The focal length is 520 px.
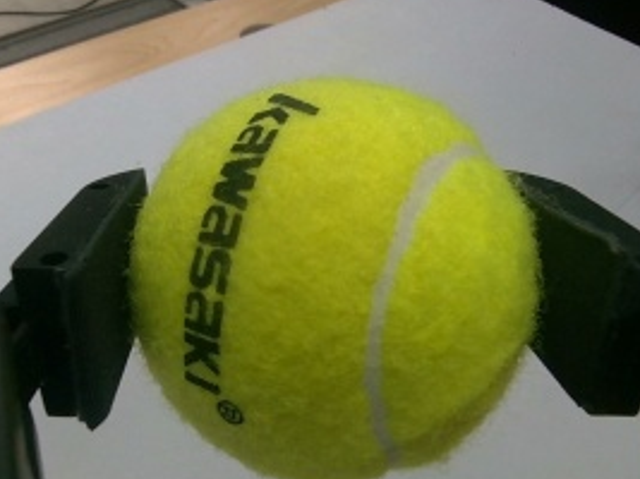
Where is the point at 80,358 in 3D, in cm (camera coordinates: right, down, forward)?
(-3.6, 1.8, 7.5)

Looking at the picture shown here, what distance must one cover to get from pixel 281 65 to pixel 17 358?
14.68 inches

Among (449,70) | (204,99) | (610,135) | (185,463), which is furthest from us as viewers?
(449,70)

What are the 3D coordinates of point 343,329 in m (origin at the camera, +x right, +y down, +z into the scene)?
(0.003, 0.012, 0.069)

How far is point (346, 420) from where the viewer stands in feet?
0.24

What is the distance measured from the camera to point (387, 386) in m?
0.07

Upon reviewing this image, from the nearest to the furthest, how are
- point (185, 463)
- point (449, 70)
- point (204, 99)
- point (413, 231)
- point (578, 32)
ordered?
point (413, 231), point (185, 463), point (204, 99), point (449, 70), point (578, 32)

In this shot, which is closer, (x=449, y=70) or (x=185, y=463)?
(x=185, y=463)

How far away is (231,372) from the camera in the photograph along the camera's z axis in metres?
0.07

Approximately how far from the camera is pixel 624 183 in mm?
366

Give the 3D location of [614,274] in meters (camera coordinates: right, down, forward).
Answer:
(0.044, 0.005, 0.080)

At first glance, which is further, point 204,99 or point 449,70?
point 449,70

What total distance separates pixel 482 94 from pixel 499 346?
37.6 cm

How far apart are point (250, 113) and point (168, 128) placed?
0.29 metres

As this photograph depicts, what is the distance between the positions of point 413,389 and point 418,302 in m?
0.01

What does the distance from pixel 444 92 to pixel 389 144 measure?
0.36 metres

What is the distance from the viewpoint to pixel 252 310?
7.0 centimetres

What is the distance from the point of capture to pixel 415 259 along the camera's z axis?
0.227 ft

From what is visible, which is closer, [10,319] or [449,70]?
[10,319]

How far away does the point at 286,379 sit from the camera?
0.07m

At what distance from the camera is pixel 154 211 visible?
8.1cm

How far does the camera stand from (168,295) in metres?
0.08

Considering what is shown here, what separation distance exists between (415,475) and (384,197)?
182mm
